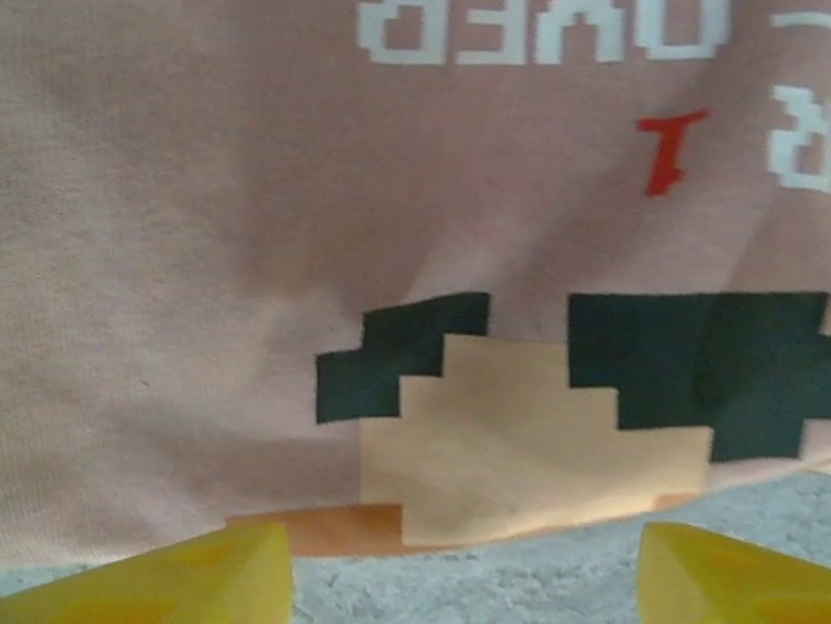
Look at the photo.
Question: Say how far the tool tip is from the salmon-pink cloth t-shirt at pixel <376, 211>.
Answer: 5.0 centimeters

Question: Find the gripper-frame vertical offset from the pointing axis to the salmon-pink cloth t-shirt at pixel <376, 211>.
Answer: up by 4.0 centimeters

